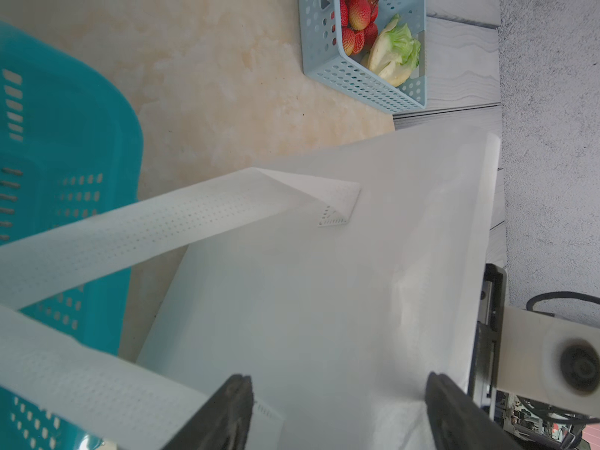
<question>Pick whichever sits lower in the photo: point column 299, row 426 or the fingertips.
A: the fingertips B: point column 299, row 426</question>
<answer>B</answer>
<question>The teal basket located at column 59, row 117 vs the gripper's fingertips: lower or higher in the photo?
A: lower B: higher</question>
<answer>B</answer>
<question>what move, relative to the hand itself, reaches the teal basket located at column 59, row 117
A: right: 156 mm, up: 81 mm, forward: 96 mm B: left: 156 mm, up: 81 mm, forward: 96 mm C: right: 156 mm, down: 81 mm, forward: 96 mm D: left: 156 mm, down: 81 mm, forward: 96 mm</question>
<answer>B</answer>
